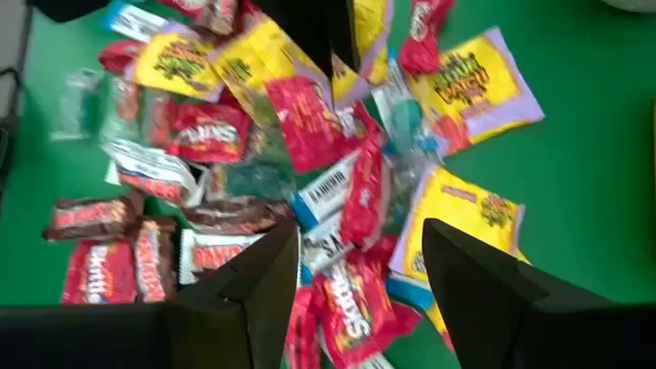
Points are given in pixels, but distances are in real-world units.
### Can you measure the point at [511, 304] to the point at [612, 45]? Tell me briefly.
28.4 cm

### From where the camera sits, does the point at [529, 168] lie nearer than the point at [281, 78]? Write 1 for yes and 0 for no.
1

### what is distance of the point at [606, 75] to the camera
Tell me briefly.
Close to 24.2 cm.

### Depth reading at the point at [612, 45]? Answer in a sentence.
The point at [612, 45] sits about 24.6 cm away.

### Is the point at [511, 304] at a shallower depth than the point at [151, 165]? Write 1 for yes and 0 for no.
1

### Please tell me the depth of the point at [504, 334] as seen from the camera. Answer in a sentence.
It's roughly 6.5 cm from the lens.

